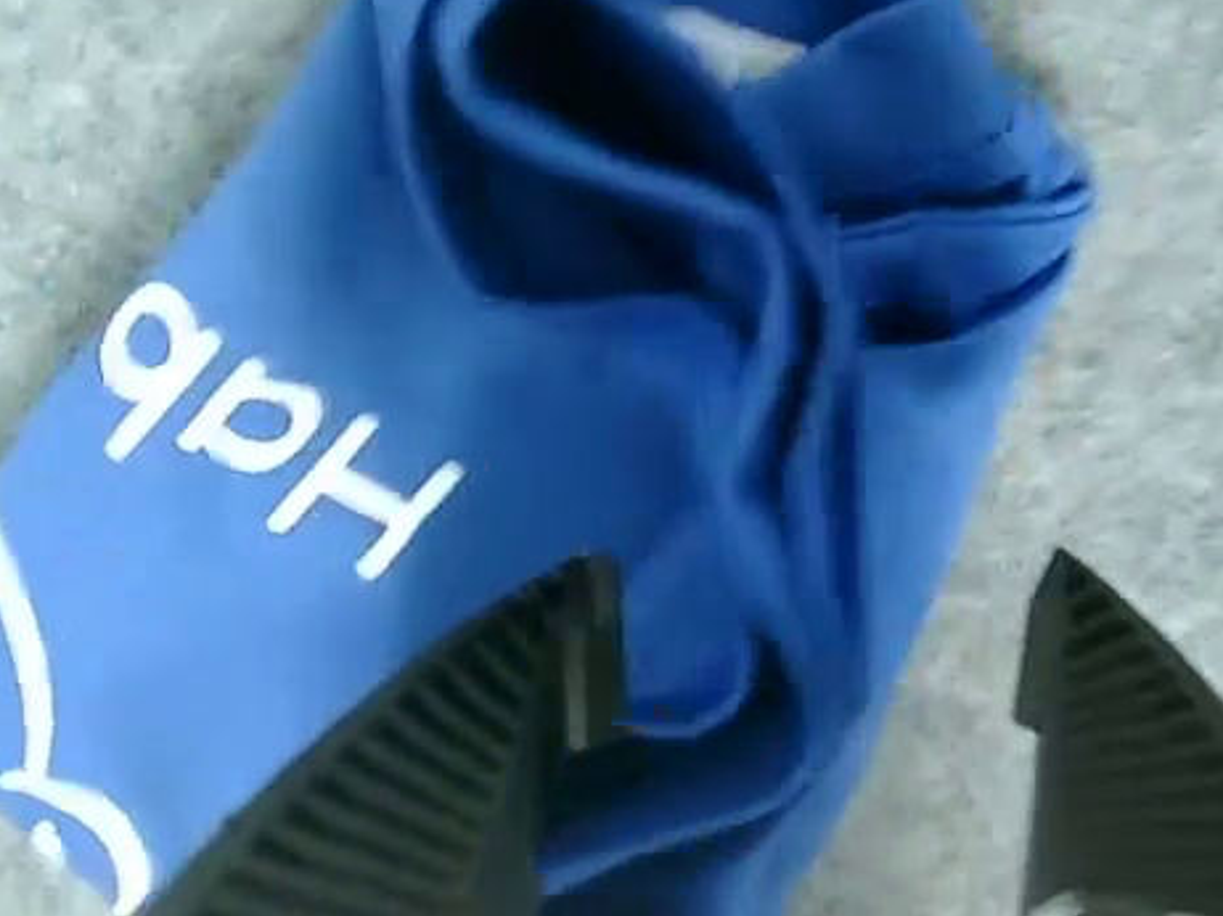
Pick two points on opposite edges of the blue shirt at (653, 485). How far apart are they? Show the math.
True size: about 10.7 cm
Edge pixels: (161, 256), (924, 612)
Apparent size = sqrt((924 - 161)^2 + (612 - 256)^2) = 842 px
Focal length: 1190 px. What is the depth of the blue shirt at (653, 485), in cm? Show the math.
Distance from the camera = focal length * true size / apparent size = 1190 * 10.7 / 842 = 15.1 cm
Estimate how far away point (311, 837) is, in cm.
8.9
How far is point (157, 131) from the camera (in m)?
0.159
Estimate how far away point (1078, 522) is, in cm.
17.5
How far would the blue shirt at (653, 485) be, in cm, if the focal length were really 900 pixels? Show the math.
Distance from the camera = focal length * true size / apparent size = 900 * 10.7 / 842 = 11.4 cm
